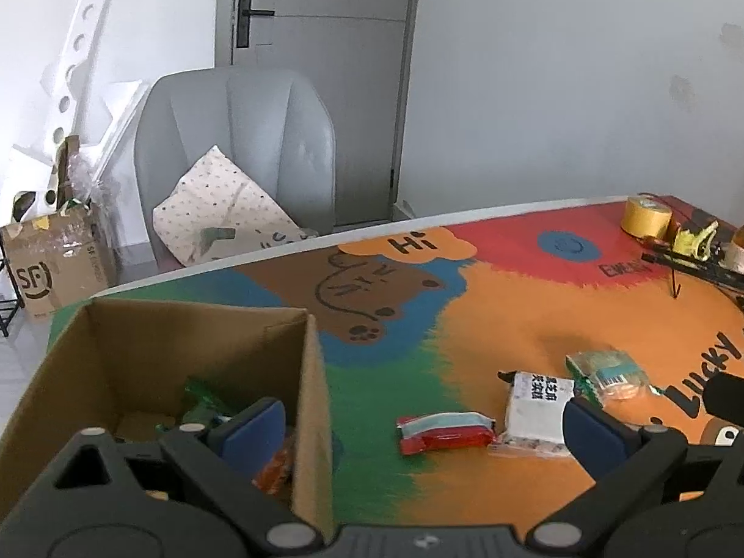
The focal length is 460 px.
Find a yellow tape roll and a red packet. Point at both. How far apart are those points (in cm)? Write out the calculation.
Yellow tape roll: at (647, 216), depth ≈ 64.4 cm
Red packet: at (445, 433), depth ≈ 29.4 cm
Difference in the image plane ≈ 39.7 cm
Depth difference = 64.4 − 29.4 = 35.0 cm
Distance = √(difference in the image plane² + depth difference²) = √(39.7² + 35.0²) = 52.9 cm
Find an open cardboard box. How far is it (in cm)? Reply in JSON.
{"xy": [198, 350], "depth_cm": 25.1}
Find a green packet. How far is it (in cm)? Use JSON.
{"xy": [604, 374], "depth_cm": 35.1}
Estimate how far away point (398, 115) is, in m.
2.010
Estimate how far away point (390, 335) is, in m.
0.403
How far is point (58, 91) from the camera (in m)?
1.094
